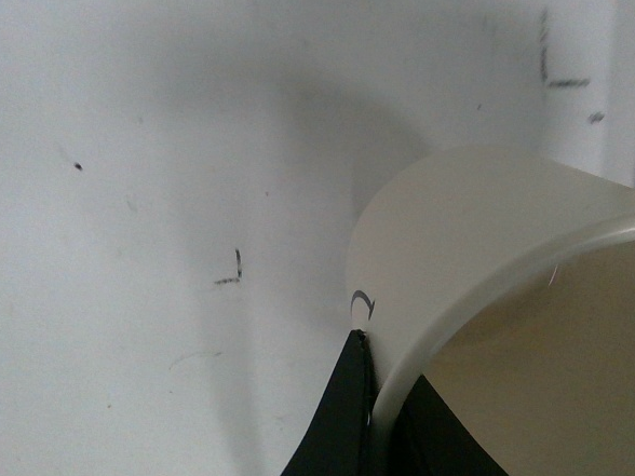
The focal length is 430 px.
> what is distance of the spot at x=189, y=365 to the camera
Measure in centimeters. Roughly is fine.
19 cm
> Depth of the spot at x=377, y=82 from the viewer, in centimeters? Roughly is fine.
17 cm
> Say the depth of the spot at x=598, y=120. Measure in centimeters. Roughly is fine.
17 cm
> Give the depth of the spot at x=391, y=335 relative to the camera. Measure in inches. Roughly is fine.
3 in
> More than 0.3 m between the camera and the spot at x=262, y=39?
nope
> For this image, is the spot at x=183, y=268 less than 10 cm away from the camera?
nope
